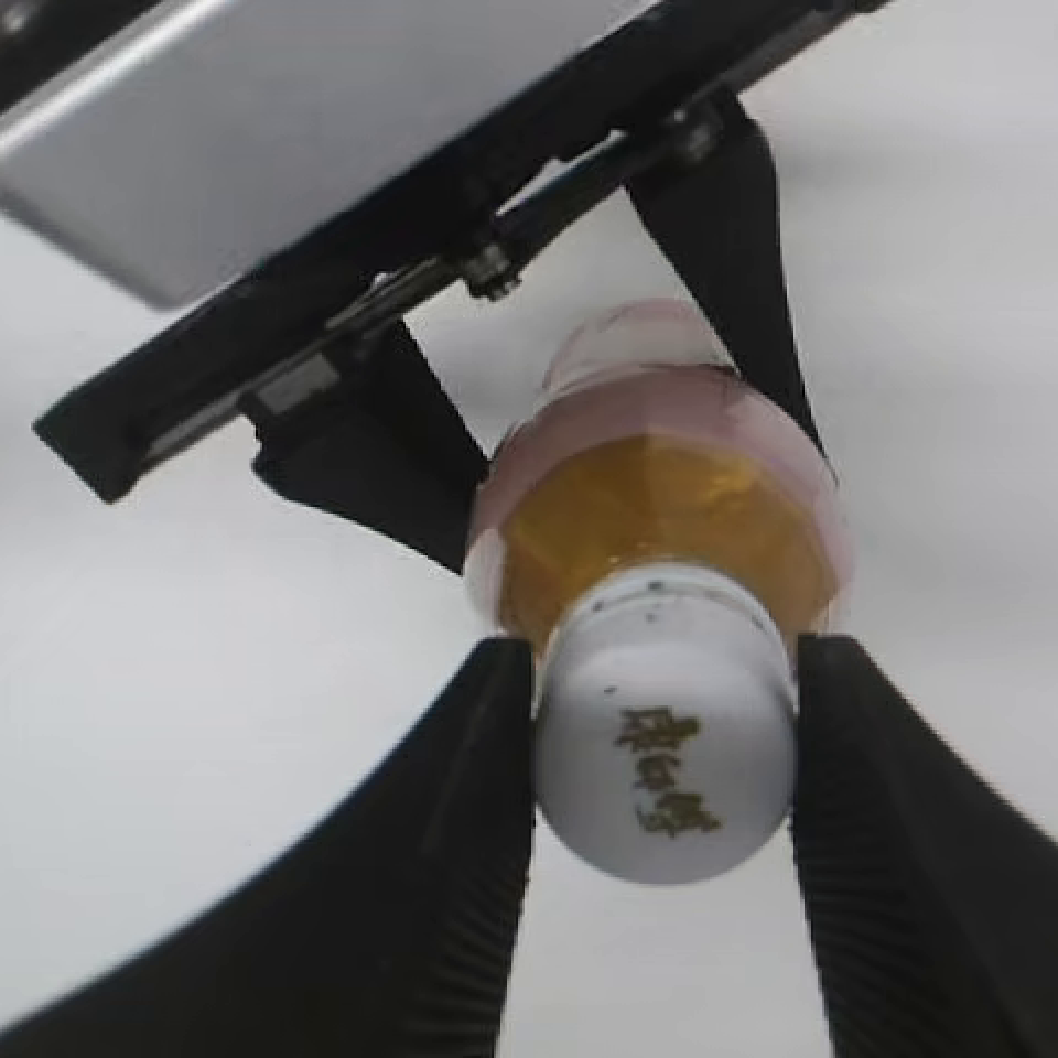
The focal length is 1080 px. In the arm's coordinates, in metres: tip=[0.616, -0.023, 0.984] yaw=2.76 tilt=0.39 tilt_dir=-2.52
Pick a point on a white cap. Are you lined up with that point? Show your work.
White cap: at (664, 750)
Where the gripper would land: (669, 716)
Error right in the image ≈ -0.004 m
Error up in the image ≈ 0.001 m
Image right, in the arm's axes = (cos(yaw), sin(yaw)) = (cos(2.76), sin(2.76)) = (-0.928, 0.372)
Image up, in the arm's axes = (-sin(yaw), cos(yaw)) = (-0.372, -0.928)
Move = error right × image right + error up × image up = -0.004 × (-0.928, 0.372) + 0.001 × (-0.372, -0.928) = (0.003, -0.002) m
Goal = tip + move = (0.616, -0.023) + (0.003, -0.002) = (0.619, -0.025) m
Distance to move = √(0.003² + (-0.002)²) = 0.004 m
Lined up (within 0.02 m)? 0.004 < 0.02, so yes
